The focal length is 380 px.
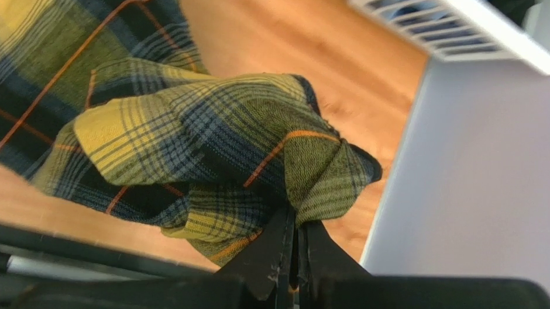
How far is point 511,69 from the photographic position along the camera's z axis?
0.391 meters

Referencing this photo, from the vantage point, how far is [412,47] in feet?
1.521

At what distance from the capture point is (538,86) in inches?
14.23

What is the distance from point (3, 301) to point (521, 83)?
1.671 feet

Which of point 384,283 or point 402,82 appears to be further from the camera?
point 402,82

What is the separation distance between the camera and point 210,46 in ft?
1.180

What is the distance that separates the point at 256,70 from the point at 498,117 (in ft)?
0.845

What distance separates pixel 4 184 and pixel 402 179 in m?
0.396

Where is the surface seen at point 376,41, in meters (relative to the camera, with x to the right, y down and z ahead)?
(0.120, -0.133, 0.439)

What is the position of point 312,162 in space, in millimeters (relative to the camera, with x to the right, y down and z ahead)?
(12, 3, 123)

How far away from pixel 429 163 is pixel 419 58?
5.45 inches

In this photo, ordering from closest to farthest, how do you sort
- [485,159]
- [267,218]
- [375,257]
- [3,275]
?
[267,218] → [3,275] → [485,159] → [375,257]

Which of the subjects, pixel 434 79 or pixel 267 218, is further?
pixel 434 79

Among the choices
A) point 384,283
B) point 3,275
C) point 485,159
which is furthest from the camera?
point 485,159

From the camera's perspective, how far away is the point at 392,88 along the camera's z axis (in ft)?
1.493

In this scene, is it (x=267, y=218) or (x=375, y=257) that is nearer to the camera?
(x=267, y=218)

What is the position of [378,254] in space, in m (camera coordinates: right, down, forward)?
(0.126, 0.122, 0.448)

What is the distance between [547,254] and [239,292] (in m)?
0.362

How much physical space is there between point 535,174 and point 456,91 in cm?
14.1

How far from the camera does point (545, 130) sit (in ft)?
1.118

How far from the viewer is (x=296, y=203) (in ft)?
0.403

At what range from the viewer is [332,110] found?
420 millimetres

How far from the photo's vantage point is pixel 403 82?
46.1 cm
